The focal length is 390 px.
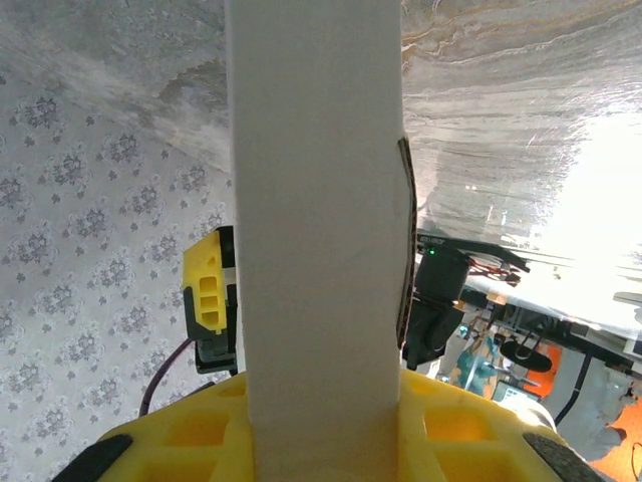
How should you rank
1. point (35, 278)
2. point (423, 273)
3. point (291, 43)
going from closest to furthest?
1. point (291, 43)
2. point (423, 273)
3. point (35, 278)

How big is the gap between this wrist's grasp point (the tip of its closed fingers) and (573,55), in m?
0.12

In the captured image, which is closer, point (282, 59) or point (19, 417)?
point (282, 59)

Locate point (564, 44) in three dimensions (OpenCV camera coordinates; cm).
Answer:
(6.8, -5.5, 10.9)

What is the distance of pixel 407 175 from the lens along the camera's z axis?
6.7 centimetres

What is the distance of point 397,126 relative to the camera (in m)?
0.07

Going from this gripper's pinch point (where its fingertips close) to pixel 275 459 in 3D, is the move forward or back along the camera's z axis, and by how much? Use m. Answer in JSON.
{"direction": "back", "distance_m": 0.023}

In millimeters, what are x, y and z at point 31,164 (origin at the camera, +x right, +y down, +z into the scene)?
(-430, -114, 573)

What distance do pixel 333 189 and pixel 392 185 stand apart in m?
0.01

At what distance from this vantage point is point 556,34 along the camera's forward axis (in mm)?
106

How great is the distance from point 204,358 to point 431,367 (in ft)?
1.02

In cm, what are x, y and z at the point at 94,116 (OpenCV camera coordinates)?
(-34.9, -19.1, 59.5)

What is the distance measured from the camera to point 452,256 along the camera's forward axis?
0.48 metres

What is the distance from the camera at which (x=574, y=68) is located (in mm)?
116

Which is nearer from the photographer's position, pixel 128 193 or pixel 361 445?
pixel 361 445

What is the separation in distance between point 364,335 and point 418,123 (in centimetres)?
15.1

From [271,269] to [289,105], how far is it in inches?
1.05

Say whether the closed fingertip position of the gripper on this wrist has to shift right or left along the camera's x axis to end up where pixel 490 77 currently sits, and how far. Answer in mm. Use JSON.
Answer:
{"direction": "right", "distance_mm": 58}

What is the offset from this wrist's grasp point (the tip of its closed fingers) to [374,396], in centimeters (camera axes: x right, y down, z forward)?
(0.8, -0.8, -2.3)

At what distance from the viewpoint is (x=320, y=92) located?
2.47 inches

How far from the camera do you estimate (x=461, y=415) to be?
71 mm

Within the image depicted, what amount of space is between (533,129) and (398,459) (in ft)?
0.47

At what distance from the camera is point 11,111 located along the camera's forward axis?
1.825ft

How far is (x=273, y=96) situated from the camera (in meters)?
0.06

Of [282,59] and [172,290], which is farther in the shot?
[172,290]

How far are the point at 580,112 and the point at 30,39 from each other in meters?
0.39

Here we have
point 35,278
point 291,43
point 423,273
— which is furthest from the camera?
point 35,278
